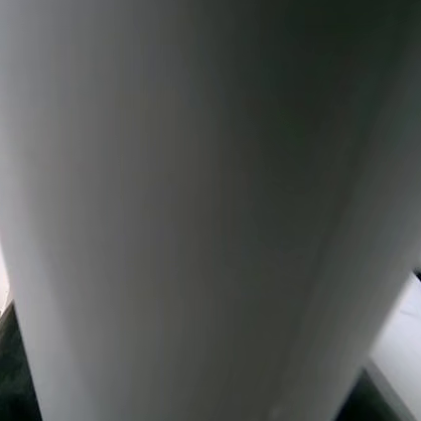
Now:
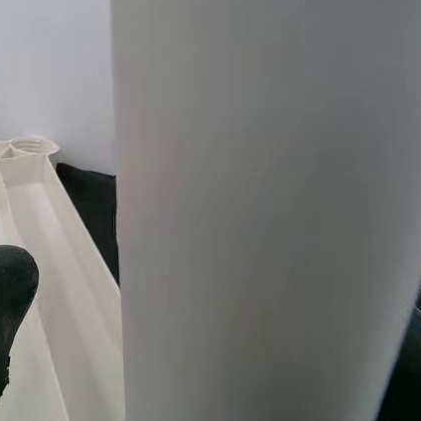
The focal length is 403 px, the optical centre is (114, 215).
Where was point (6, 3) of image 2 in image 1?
out of view
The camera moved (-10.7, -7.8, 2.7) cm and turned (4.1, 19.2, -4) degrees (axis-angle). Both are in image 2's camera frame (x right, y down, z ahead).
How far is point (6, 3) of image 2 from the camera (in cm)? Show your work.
In image 1: out of view, so can't triangulate
Depth by eye ~ 42.6 cm
